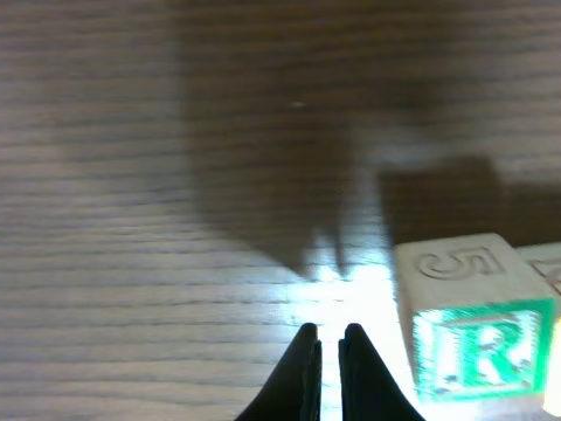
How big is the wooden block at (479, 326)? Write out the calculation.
Real size ≈ 4.0 cm
Opposite edges: (469, 237), (488, 397)
Apparent size = √((488 - 469)² + (397 - 237)²) = 161 px
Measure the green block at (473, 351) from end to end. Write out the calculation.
Real size ≈ 3.0 cm
Opposite edges: (415, 357), (550, 345)
Apparent size = √((550 - 415)² + (357 - 345)²) = 136 px
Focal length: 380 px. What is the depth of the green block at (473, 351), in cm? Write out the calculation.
Distance = focal length × real size / apparent size = 380 × 3.0 / 136 = 8.4 cm
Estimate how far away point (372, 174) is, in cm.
10.0
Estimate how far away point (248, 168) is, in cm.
9.9
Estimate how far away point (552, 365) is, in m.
0.086
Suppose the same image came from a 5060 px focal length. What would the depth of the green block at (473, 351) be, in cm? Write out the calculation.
Distance = focal length × real size / apparent size = 5060 × 3.0 / 136 = 111.6 cm
